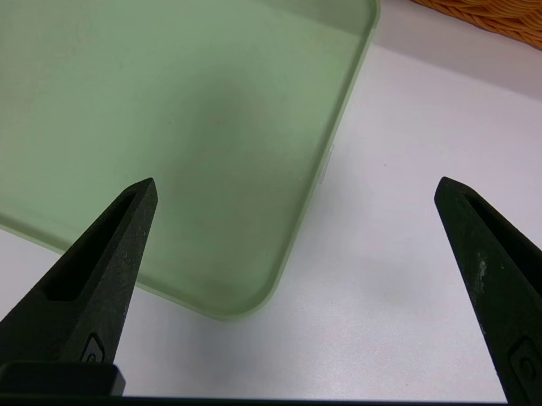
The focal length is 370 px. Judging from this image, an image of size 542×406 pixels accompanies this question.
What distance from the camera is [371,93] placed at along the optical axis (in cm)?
27.2

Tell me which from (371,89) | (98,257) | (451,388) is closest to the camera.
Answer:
(98,257)

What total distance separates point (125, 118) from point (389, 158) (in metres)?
0.193

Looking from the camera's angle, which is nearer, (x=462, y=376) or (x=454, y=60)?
(x=462, y=376)

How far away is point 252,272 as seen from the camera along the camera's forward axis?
24.4 cm

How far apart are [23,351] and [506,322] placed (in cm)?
9.6

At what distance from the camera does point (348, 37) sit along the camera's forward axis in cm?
27.7

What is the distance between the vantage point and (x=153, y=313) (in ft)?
0.796

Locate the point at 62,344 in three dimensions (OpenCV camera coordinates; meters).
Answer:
(-0.036, 0.024, 0.062)

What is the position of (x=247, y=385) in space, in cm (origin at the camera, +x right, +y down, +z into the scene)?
(-1.5, 11.8, 23.5)

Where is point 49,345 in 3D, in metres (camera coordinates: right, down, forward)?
(-0.038, 0.025, 0.061)

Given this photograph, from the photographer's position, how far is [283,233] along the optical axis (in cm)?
24.9

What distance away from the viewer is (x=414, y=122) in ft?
0.879

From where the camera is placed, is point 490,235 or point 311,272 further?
point 311,272

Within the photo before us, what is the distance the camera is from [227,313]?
0.788ft

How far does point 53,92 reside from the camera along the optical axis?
0.876 ft

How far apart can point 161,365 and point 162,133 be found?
0.158 m

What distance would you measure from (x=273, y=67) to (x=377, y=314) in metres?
0.190

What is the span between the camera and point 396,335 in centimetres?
24.1

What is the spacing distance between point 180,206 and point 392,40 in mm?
201

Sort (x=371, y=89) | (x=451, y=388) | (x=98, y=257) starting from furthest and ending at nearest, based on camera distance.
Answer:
(x=371, y=89) > (x=451, y=388) > (x=98, y=257)

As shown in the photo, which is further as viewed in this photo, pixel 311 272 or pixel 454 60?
pixel 454 60
